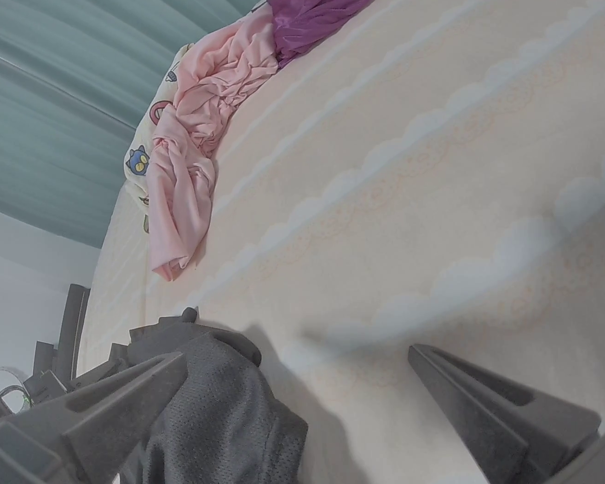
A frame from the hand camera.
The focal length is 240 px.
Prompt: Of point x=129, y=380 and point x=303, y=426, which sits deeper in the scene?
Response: Point x=303, y=426

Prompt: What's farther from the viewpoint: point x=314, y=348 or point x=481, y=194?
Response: Point x=314, y=348

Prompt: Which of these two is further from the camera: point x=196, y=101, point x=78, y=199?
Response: Point x=78, y=199

